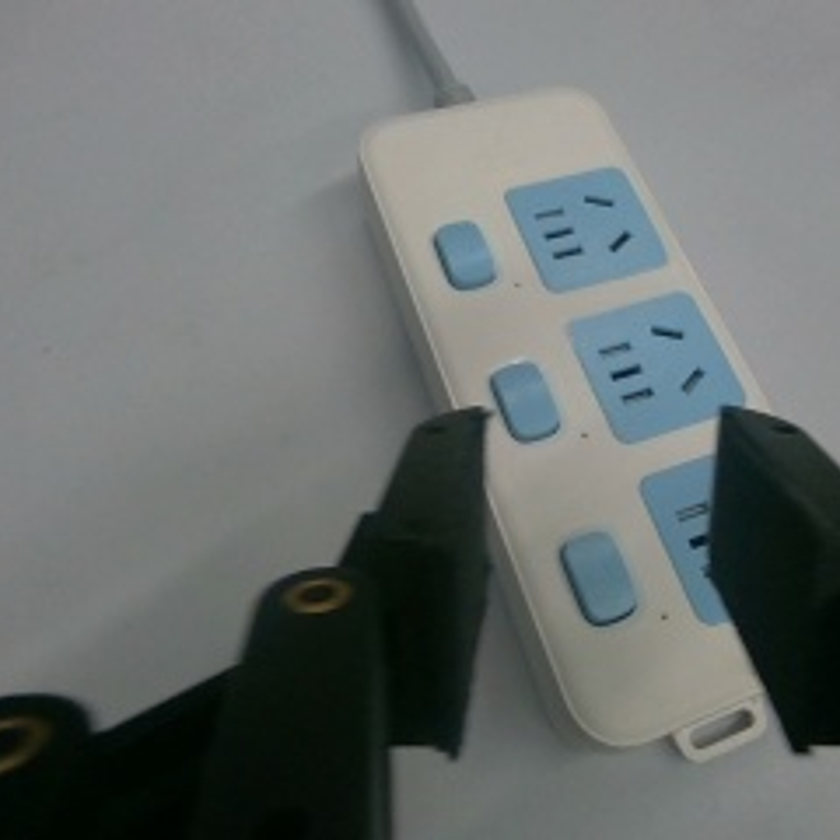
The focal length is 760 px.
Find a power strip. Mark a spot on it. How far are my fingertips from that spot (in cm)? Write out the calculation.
Where the fingertips would meet: at (597, 470), depth ≈ 11.4 cm
Power strip: at (561, 316), depth ≈ 18.4 cm
Ahead = object depth - fingertip depth = 18.4 - 11.4 = 7.0 cm
Right of the fingertips ≈ -0.3 cm
Down from the fingertips ≈ -3.3 cm
Distance = sqrt(ahead^2 + right^2 + down^2) = sqrt(7.0^2 + (-0.3)^2 + (-3.3)^2) = 7.7 cm
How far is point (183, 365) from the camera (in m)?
0.199
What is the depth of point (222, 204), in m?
0.222
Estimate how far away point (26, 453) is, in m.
0.186
